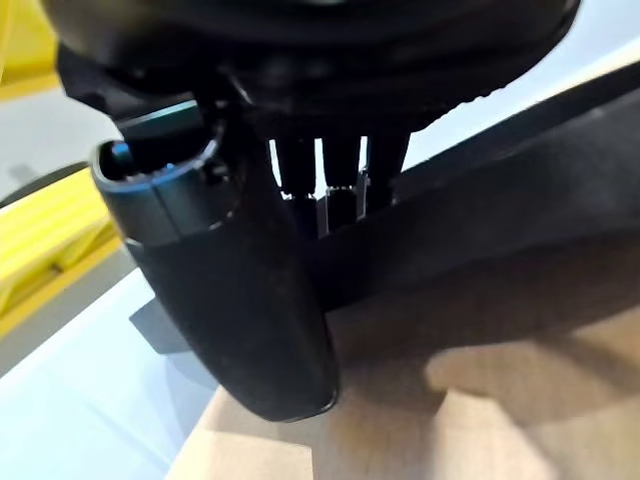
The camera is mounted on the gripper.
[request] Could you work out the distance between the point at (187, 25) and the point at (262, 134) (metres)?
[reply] about 0.022 metres
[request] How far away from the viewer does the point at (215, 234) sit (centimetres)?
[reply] about 6.2 centimetres
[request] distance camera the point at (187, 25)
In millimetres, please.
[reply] about 45 millimetres
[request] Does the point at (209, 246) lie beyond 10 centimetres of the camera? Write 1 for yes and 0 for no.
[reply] 0
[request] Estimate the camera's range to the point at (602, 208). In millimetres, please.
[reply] about 78 millimetres
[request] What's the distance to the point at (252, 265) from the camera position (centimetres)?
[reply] about 6.7 centimetres
